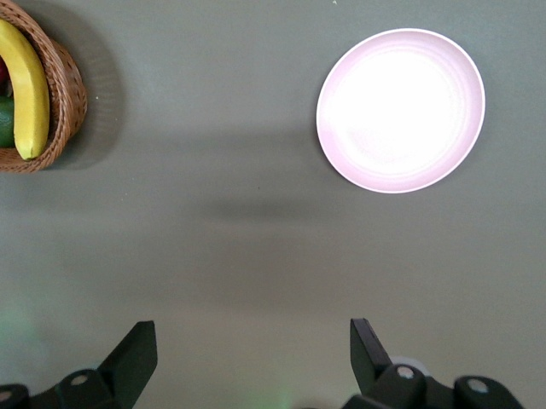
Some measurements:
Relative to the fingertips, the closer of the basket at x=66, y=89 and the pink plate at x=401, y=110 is the pink plate.
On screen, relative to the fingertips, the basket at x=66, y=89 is higher.
